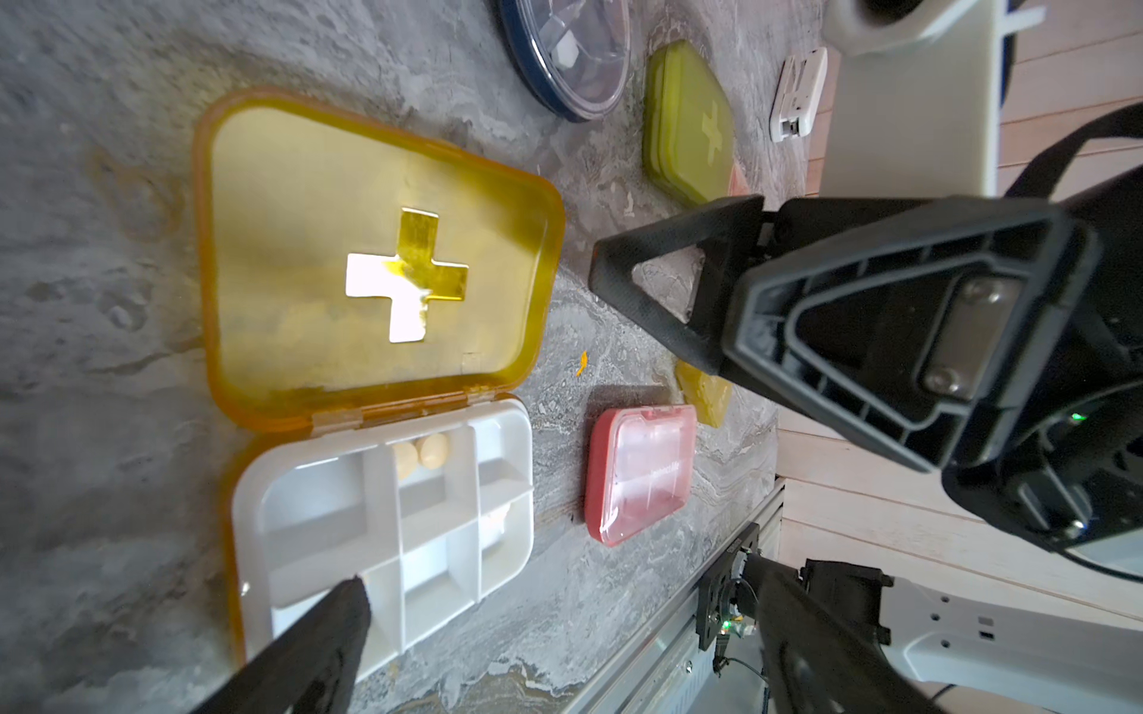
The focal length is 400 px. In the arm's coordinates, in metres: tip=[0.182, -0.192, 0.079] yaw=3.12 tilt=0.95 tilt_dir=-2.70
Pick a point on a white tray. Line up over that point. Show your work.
White tray: pixel (384, 513)
Spot straight below the gripper: (435, 524)
Error right in the picture ≈ -0.014 m
Error up in the picture ≈ 0.008 m
Picture right, in the arm's axes = (cos(yaw), sin(yaw)) = (cos(3.12), sin(3.12)) = (-1.000, 0.022)
Picture up, in the arm's axes = (-sin(yaw), cos(yaw)) = (-0.022, -1.000)
Move = error right × picture right + error up × picture up = -0.014 × (-1.000, 0.022) + 0.008 × (-0.022, -1.000) = (0.014, -0.008) m
Target = tip + move = (0.182, -0.192) + (0.014, -0.008) = (0.196, -0.200) m
Distance to move = √(0.014² + (-0.008)²) = 0.016 m
Lined up already (within 0.02 m)? 0.016 < 0.02, so yes
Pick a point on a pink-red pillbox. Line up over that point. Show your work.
Pink-red pillbox: pixel (640, 470)
Spot straight below the gripper: (435, 524)
Error right in the picture ≈ 0.120 m
Error up in the picture ≈ -0.014 m (measured in the arm's xy plane; from this camera angle, the point appears above the landing spot)
Picture right, in the arm's axes = (cos(yaw), sin(yaw)) = (cos(3.12), sin(3.12)) = (-1.000, 0.022)
Picture up, in the arm's axes = (-sin(yaw), cos(yaw)) = (-0.022, -1.000)
Move = error right × picture right + error up × picture up = 0.120 × (-1.000, 0.022) + (-0.014) × (-0.022, -1.000) = (-0.120, 0.017) m
Target = tip + move = (0.182, -0.192) + (-0.120, 0.017) = (0.062, -0.175) m
Distance to move = √((-0.120)² + 0.017²) = 0.121 m
Lined up already (within 0.02 m)? 0.121 ≥ 0.02, so no
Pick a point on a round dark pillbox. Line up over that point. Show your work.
Round dark pillbox: pixel (570, 50)
Spot straight below the gripper: (435, 524)
Error right in the picture ≈ 0.061 m
Error up in the picture ≈ 0.157 m
Picture right, in the arm's axes = (cos(yaw), sin(yaw)) = (cos(3.12), sin(3.12)) = (-1.000, 0.022)
Picture up, in the arm's axes = (-sin(yaw), cos(yaw)) = (-0.022, -1.000)
Move = error right × picture right + error up × picture up = 0.061 × (-1.000, 0.022) + 0.157 × (-0.022, -1.000) = (-0.064, -0.156) m
Target = tip + move = (0.182, -0.192) + (-0.064, -0.156) = (0.118, -0.348) m
Distance to move = √((-0.064)² + (-0.156)²) = 0.169 m
Lined up already (within 0.02 m)? 0.169 ≥ 0.02, so no
